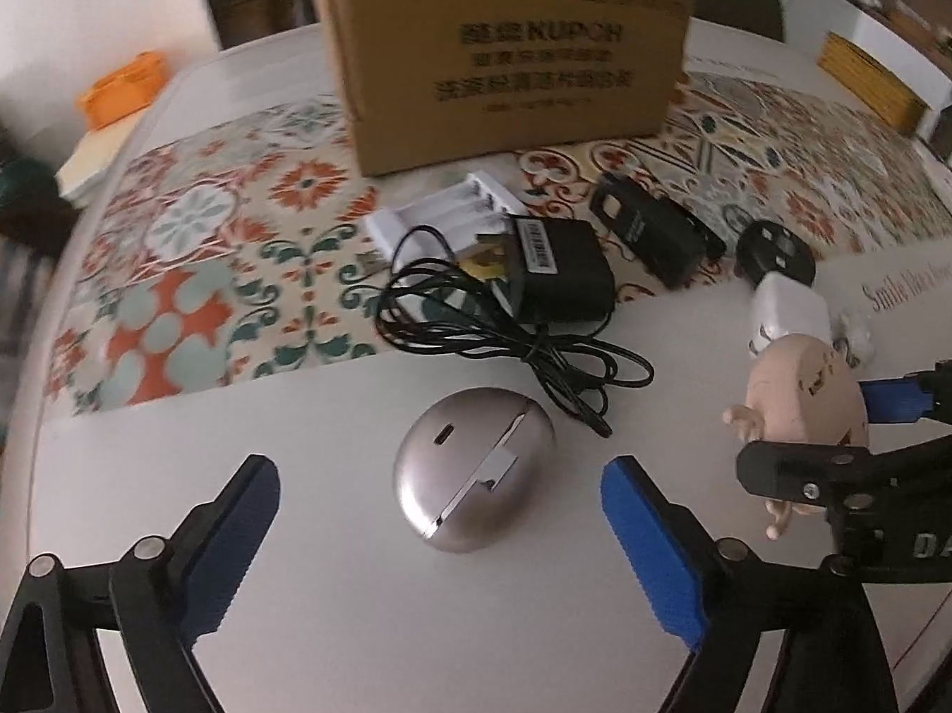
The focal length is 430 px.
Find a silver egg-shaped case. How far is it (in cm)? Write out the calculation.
Position in the image: (474, 470)
Opposite edges: (412, 425), (522, 501)
Span in pixels = √((522 − 412)² + (501 − 425)²) = 134 px
Physical span ≈ 4.6 cm
Depth = focal length × physical span / span in pixels = 430 × 4.6 / 134 = 14.8 cm
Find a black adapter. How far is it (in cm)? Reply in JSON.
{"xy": [561, 271], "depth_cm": 17.2}
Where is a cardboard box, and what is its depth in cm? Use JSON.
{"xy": [508, 46], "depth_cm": 19.3}
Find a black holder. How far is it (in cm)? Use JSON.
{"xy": [653, 227], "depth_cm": 19.6}
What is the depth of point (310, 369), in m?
0.192
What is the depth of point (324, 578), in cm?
14.4
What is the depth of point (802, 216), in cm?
23.6
